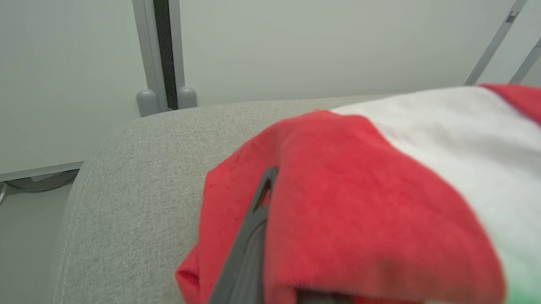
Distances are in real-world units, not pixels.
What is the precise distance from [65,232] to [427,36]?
0.89 metres

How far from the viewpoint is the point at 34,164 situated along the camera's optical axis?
0.53 meters

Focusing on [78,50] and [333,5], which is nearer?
[78,50]

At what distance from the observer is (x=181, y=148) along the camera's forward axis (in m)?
0.22

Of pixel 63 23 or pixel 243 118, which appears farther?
pixel 63 23

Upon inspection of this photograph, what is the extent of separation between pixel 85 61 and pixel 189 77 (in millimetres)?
182

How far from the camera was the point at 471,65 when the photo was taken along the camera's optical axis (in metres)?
0.87

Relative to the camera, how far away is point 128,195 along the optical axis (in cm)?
18.4

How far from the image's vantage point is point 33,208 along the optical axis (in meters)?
0.55

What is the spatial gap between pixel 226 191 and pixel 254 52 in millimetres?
508

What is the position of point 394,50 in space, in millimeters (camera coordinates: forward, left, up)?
(694, -352, 291)

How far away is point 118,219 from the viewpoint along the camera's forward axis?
0.555 feet

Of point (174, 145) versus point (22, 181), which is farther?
point (22, 181)

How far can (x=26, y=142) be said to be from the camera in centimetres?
49.3

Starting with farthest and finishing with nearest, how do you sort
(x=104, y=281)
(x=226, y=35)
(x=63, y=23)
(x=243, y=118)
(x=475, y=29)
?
(x=475, y=29) → (x=226, y=35) → (x=63, y=23) → (x=243, y=118) → (x=104, y=281)

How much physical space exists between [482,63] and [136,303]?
117.8 centimetres

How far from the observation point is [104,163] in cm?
22.1

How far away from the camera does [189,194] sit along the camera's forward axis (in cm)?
18.1

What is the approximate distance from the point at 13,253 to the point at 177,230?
0.55 metres

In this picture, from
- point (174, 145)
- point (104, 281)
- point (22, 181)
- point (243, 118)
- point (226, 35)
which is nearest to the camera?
point (104, 281)

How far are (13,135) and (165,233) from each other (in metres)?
0.54

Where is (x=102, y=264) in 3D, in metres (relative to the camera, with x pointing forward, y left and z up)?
(0.146, 0.100, -0.067)

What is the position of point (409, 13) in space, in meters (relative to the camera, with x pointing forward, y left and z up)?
(0.630, -0.361, 0.362)
